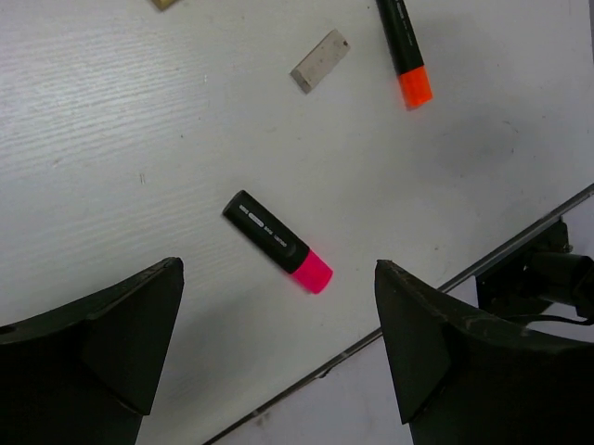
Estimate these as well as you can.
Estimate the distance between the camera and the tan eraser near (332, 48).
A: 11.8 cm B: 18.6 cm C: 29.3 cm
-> C: 29.3 cm
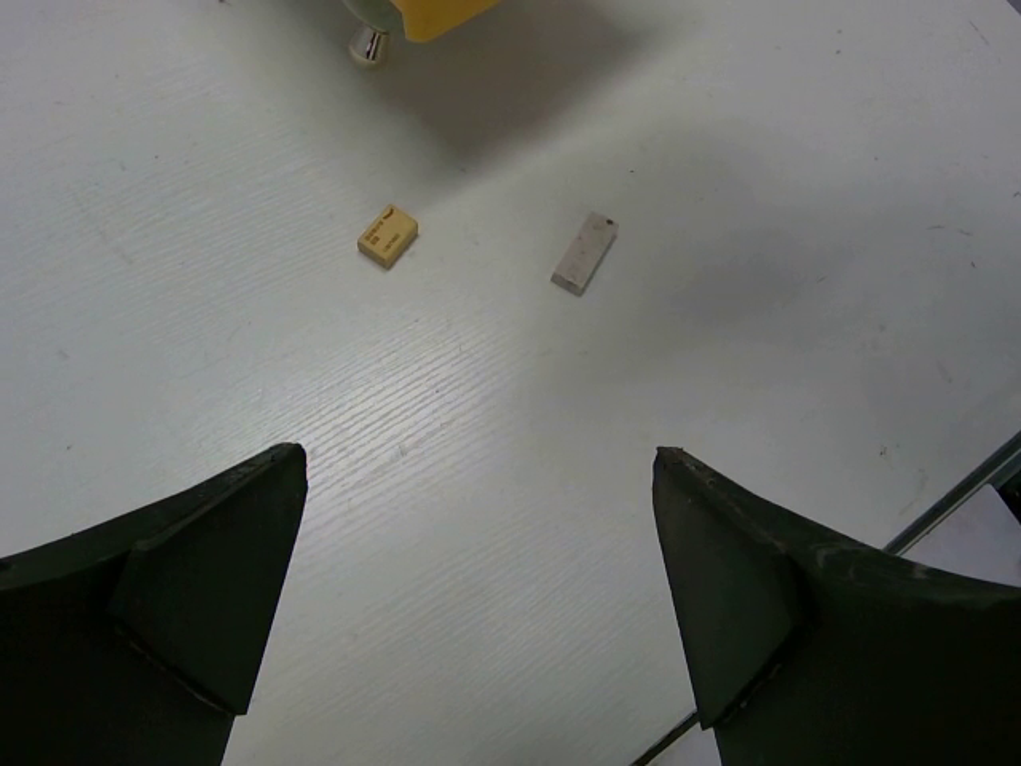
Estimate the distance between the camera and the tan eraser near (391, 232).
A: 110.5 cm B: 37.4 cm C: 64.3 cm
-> B: 37.4 cm
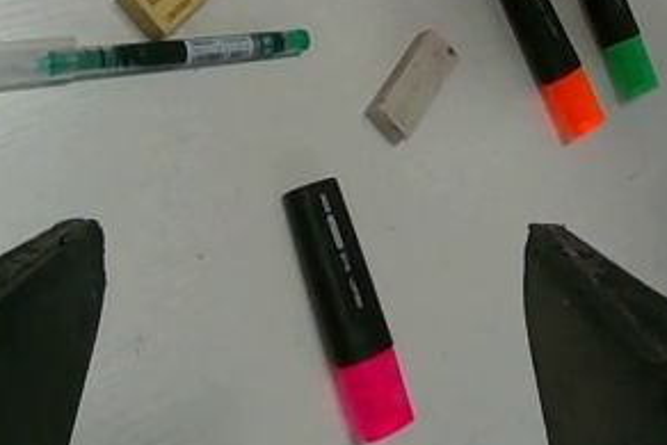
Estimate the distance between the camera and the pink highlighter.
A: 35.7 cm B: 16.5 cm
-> A: 35.7 cm
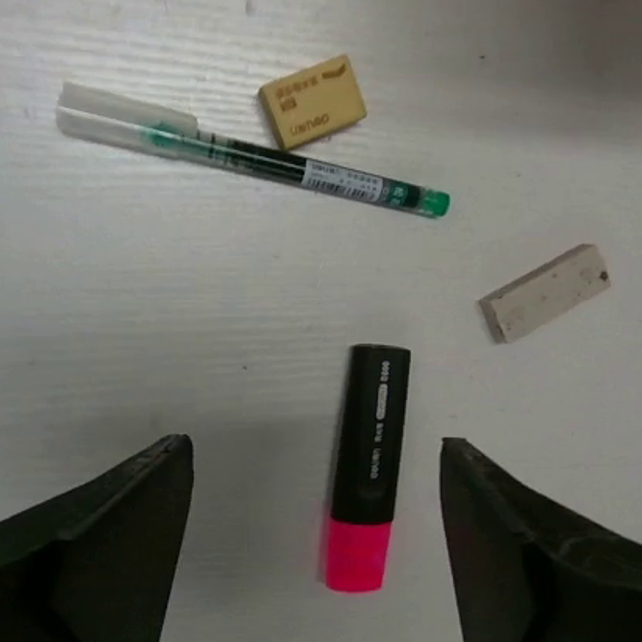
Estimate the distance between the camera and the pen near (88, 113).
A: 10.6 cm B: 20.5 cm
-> B: 20.5 cm
